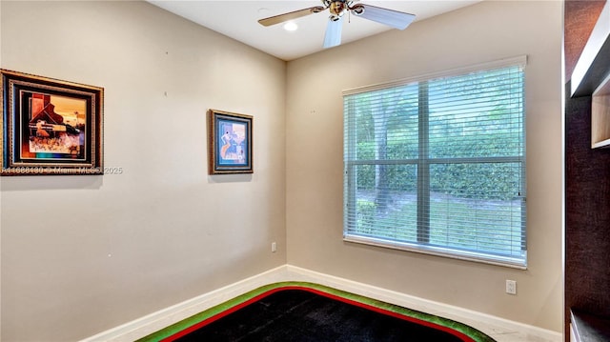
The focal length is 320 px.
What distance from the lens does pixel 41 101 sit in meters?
2.19

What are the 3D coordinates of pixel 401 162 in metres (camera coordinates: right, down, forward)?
(0.99, -0.09, 3.24)

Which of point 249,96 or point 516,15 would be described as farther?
point 249,96

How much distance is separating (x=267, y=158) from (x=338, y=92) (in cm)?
117

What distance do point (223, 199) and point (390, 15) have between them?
2376mm

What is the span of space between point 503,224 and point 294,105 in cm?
265

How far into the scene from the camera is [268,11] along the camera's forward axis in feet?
9.42

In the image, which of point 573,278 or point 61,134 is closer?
point 573,278

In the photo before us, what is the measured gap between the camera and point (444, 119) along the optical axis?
9.71 feet

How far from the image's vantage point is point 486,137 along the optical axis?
9.03 feet

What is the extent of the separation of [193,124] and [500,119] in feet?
9.13

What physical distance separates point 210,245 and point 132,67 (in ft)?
5.95

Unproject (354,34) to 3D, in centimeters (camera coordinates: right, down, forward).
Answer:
(52, -145, 338)

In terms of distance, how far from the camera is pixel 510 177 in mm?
2660

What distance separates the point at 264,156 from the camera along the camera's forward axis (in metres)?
3.92

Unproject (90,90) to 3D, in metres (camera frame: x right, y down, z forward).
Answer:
(-1.62, -0.60, 2.40)

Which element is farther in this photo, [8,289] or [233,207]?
[233,207]

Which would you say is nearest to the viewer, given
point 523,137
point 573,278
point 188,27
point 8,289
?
point 573,278

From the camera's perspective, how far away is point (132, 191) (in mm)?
2684

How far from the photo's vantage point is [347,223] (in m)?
3.68

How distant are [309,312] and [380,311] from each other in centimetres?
67

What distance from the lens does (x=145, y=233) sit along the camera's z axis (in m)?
2.78

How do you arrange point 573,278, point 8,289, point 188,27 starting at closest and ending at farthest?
point 573,278 < point 8,289 < point 188,27
